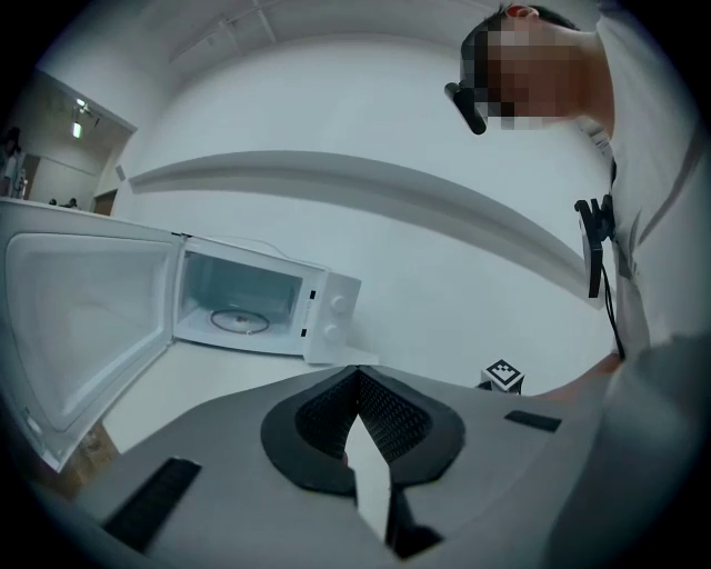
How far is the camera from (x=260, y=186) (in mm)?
759

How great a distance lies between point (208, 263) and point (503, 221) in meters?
1.235

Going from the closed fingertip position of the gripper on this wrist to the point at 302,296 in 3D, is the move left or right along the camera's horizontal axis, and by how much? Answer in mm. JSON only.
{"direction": "left", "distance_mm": 142}

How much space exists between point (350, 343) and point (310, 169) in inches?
33.79

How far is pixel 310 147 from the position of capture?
1.870 ft

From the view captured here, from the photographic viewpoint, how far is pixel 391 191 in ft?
2.305

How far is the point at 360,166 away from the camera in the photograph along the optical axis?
0.615 m

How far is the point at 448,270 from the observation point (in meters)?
0.690

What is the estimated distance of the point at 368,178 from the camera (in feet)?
2.276

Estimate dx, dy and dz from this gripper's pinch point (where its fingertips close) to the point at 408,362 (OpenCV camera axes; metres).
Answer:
(0.228, 0.307, 0.602)

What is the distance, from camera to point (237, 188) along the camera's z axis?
30.44 inches

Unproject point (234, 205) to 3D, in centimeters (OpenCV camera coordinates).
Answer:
(-69.0, -45.2, 77.5)

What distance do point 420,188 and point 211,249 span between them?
77.5 cm

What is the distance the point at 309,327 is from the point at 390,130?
0.805m

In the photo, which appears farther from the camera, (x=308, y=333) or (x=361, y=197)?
(x=361, y=197)

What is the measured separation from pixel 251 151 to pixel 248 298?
703 millimetres

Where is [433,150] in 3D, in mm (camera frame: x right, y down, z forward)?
(309, -539, 532)

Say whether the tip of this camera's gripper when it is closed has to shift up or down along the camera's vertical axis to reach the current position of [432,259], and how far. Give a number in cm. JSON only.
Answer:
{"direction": "up", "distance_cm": 16.4}

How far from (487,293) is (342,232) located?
28.85 inches

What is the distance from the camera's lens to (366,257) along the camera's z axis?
2.358ft

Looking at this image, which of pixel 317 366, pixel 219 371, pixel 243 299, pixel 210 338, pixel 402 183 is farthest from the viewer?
pixel 402 183

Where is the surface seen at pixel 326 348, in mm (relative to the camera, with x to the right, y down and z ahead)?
(-80, 166, 415)

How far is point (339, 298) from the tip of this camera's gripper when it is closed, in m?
0.300

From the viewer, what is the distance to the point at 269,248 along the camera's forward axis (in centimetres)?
48.7

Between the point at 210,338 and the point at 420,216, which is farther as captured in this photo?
the point at 420,216

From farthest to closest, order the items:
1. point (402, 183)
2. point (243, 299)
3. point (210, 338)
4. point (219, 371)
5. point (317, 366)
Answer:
point (402, 183), point (243, 299), point (317, 366), point (210, 338), point (219, 371)
